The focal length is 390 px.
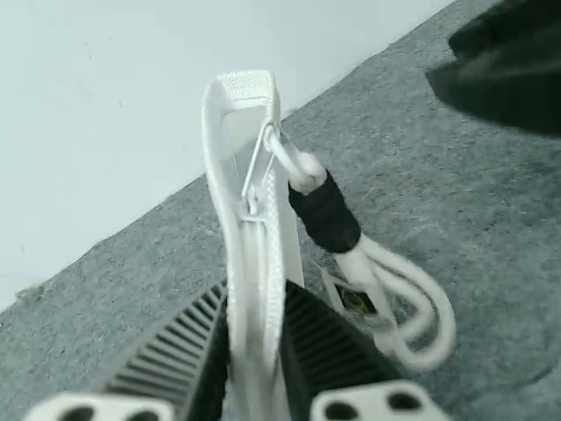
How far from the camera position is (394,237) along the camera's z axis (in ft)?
0.98

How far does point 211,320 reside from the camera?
0.10 meters

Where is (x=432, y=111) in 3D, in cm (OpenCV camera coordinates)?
(14.4, -9.8, 37.4)

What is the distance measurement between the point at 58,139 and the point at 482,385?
0.46 metres

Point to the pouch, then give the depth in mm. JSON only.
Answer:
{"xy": [249, 220], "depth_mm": 123}

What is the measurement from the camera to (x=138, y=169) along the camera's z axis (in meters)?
0.50

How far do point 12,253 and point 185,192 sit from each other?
234mm

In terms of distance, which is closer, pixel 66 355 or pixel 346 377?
pixel 346 377

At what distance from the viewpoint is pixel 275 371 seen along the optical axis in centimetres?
10.7

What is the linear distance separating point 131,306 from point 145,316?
2.6 cm

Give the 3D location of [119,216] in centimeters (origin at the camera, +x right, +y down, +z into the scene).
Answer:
(-21.2, 0.1, 52.1)

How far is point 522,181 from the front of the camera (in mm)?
283

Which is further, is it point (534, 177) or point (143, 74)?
point (143, 74)

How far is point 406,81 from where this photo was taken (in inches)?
16.93

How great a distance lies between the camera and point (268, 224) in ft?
0.40

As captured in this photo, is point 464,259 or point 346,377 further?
point 464,259

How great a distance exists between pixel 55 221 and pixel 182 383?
1.615 feet

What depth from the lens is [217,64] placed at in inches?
18.52
